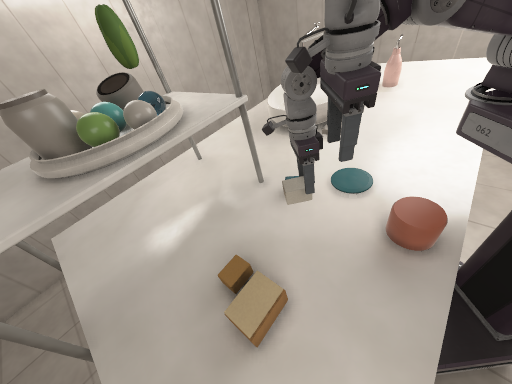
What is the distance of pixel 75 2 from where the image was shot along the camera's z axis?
1428 mm

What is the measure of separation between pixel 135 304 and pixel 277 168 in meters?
0.733

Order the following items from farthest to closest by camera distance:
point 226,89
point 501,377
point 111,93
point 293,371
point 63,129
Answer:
point 226,89 > point 501,377 > point 111,93 > point 63,129 > point 293,371

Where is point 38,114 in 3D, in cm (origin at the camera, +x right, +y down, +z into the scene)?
(-50.1, -17.8, 47.2)

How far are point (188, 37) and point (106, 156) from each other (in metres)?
2.167

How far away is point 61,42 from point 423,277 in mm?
2367

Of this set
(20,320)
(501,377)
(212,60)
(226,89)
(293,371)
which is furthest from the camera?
(226,89)

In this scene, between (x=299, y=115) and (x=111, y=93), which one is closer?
(x=299, y=115)

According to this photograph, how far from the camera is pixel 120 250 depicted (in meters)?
0.794

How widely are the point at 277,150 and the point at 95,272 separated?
92.5 cm

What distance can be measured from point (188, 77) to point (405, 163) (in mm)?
2182

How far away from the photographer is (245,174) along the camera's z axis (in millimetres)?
985

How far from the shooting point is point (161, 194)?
3.326 feet

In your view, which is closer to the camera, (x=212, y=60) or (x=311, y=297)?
(x=311, y=297)

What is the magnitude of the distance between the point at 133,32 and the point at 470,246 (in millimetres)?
2969

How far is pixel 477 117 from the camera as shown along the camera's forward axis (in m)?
0.478

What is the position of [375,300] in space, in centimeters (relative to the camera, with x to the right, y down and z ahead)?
(28.6, 26.0, 49.2)

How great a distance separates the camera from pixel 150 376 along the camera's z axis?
0.477 m

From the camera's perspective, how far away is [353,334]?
454mm

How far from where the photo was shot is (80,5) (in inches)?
57.08

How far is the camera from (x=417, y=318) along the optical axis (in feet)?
1.477

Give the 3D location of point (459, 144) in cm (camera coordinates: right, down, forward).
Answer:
(81.4, -19.0, 82.1)

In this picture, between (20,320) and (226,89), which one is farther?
(226,89)
